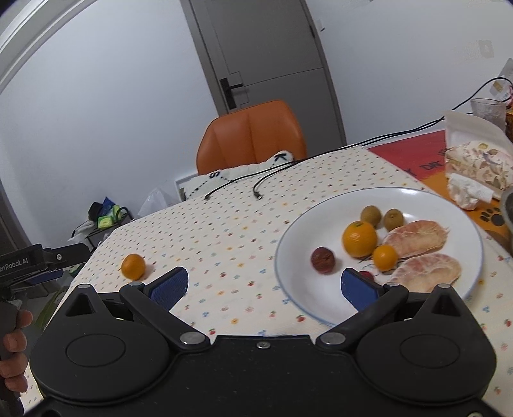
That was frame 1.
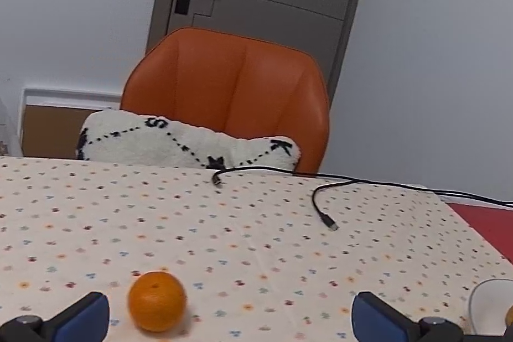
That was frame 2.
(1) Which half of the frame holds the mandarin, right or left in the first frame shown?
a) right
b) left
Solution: a)
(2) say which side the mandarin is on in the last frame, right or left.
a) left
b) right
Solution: a)
